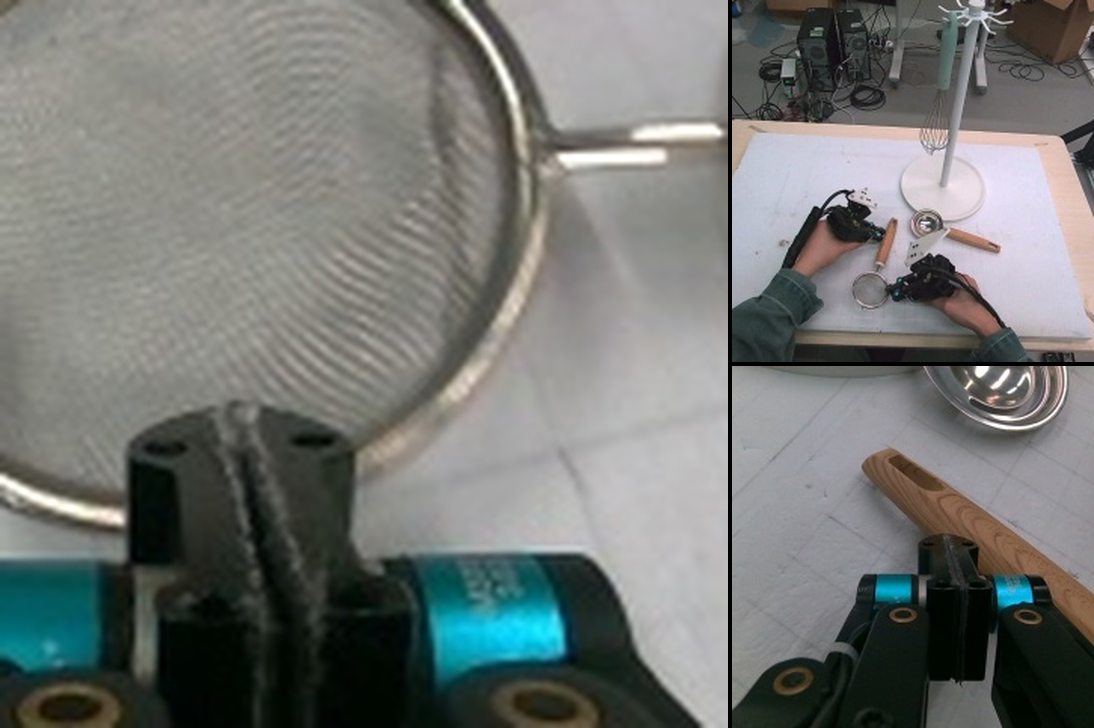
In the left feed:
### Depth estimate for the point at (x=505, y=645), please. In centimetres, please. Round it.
8 centimetres

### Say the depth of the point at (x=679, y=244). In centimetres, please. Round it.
14 centimetres

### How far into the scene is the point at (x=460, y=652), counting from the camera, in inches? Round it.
3 inches

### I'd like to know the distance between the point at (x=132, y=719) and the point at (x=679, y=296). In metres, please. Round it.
0.09 metres

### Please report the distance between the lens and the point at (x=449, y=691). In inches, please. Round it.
3 inches

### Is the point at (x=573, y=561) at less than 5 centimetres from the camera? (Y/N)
N

